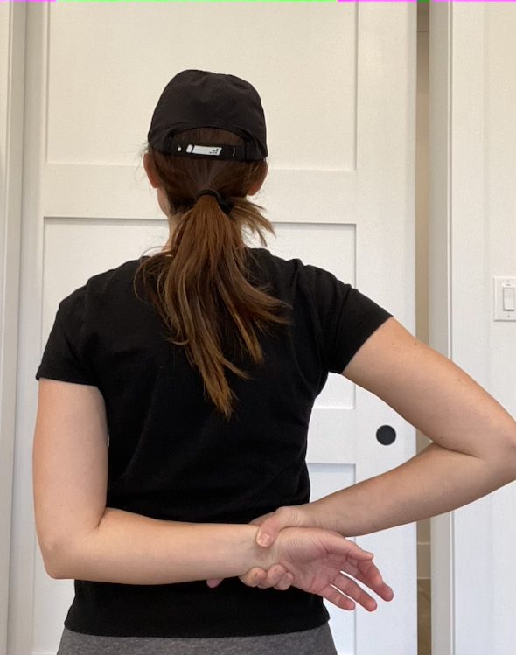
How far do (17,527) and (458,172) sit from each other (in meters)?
1.46

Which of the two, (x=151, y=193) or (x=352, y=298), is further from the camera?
(x=151, y=193)

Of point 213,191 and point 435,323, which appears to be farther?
point 435,323

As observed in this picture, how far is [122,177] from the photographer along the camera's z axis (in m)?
1.67

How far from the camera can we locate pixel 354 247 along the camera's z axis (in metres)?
1.68

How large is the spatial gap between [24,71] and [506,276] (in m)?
1.39

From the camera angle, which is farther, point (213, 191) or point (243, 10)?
point (243, 10)

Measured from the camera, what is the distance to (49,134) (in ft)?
5.52

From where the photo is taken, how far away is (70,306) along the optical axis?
67 centimetres

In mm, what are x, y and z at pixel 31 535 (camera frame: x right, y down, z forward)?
(-596, 547, 1624)

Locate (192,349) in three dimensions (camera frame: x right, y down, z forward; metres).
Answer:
(-0.07, 0.02, 0.63)

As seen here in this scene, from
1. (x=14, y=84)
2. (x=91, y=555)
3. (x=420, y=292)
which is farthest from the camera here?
(x=420, y=292)

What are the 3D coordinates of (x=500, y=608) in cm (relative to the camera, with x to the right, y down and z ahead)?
(59, 69, 151)

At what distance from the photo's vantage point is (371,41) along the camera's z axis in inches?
66.4

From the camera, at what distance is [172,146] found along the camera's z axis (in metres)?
0.69

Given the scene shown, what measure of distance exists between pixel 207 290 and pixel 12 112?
3.99ft

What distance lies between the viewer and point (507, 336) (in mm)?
1548

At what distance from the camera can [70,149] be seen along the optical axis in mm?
1683

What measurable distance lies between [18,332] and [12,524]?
50cm

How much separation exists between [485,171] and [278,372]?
45.5 inches

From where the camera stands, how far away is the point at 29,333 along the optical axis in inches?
65.1

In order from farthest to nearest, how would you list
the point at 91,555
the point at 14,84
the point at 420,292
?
the point at 420,292 > the point at 14,84 > the point at 91,555

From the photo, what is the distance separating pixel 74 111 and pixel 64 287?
481 mm
